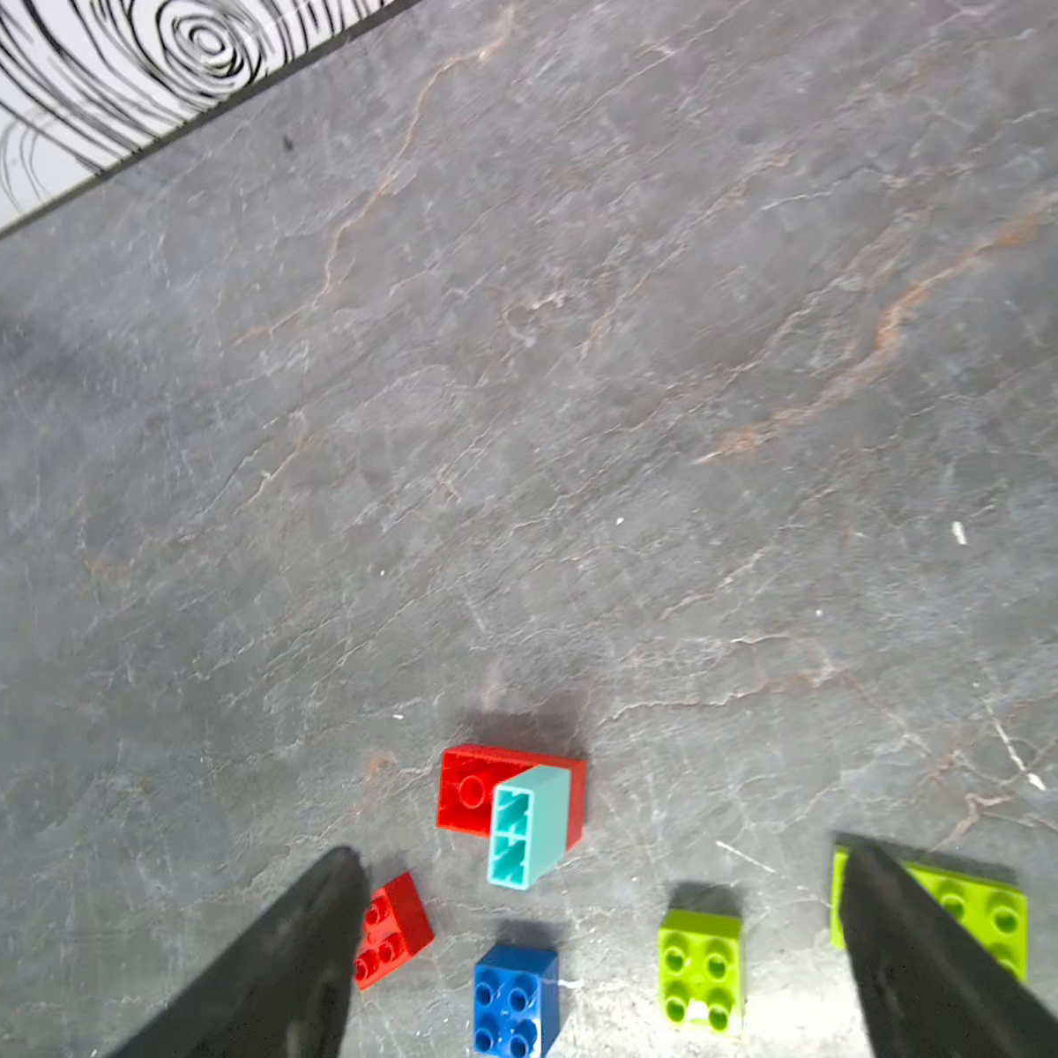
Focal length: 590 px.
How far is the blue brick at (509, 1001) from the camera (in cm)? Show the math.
Real size ≈ 3.5 cm
Edges: (474, 1001), (557, 1001)
Size in pixels = 557 - 474 = 83 px
Distance from the camera = focal length · real size / size in pixels = 590 · 3.5 / 83 = 24.9 cm
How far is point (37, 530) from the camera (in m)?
0.422
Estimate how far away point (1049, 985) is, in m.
0.209
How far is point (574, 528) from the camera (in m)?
0.292
